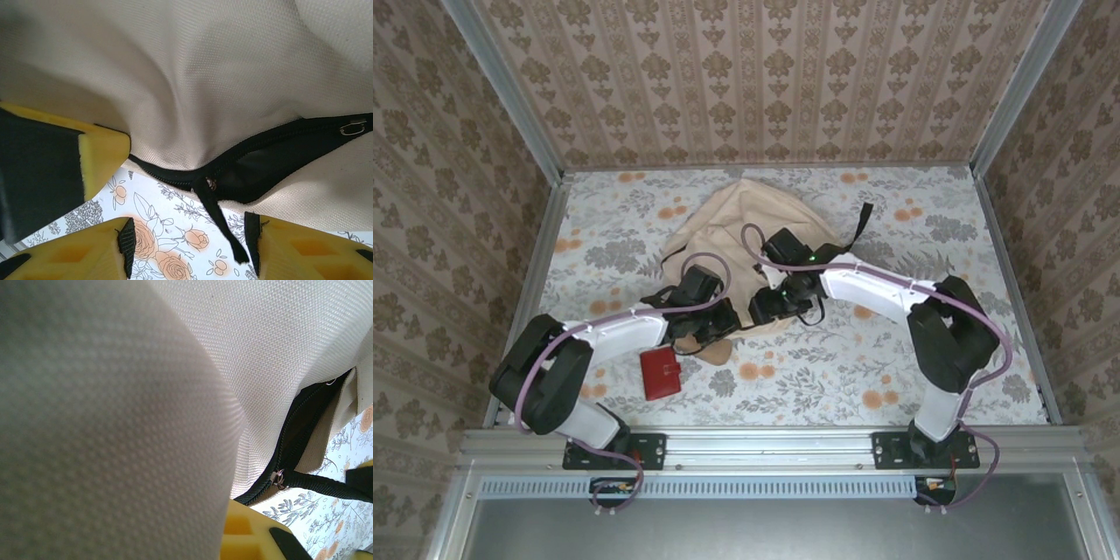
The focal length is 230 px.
### Is the zipper slider at x=280, y=478 left or right of the gripper, and by how much? Reply in plain English.
My estimate is 4.7 centimeters right.

### How far ahead of your fingertips is the zipper slider at x=280, y=478, counting only the way the gripper faces? Reply in plain English.
Something like 2.5 centimeters.

